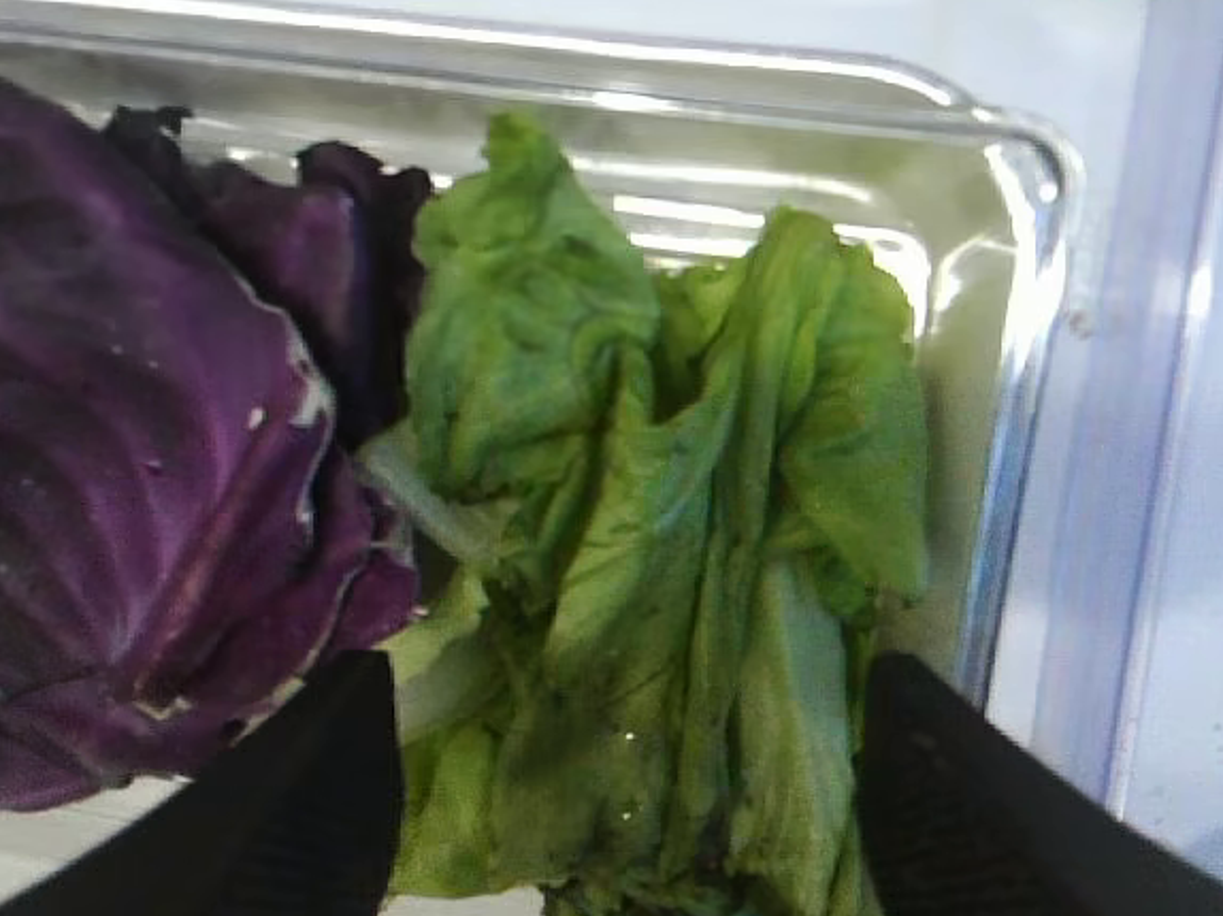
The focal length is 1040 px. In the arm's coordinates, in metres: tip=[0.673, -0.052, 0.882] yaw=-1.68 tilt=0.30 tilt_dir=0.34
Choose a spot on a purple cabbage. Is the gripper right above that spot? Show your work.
Purple cabbage: pixel (169, 542)
Going straight down, the gripper lands at: (655, 660)
Offset right in the image ~ -0.067 m
Offset up in the image ~ 0.017 m
Image right, in the arm's axes = (cos(yaw), sin(yaw)) = (cos(-1.68), sin(-1.68)) = (-0.109, -0.994)
Image up, in the arm's axes = (-sin(yaw), cos(yaw)) = (0.994, -0.109)
Move = offset right * image right + offset up * image up = -0.067 * (-0.109, -0.994) + 0.017 * (0.994, -0.109) = (0.024, 0.065) m
Target = tip + move = (0.673, -0.052) + (0.024, 0.065) = (0.697, 0.013) m
Distance to move = sqrt(0.024**2 + 0.065**2) = 0.069 m
Lined up (within 0.02 m)? 0.069 >= 0.02, so no
